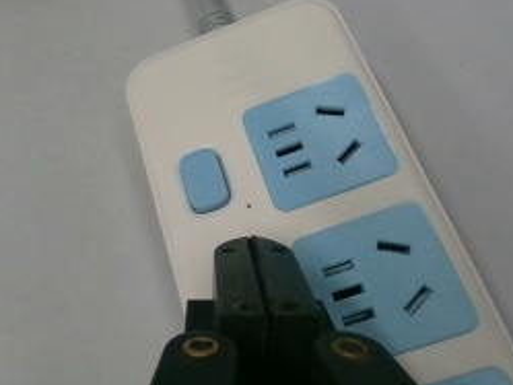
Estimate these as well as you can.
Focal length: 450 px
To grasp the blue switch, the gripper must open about 0.012 m.
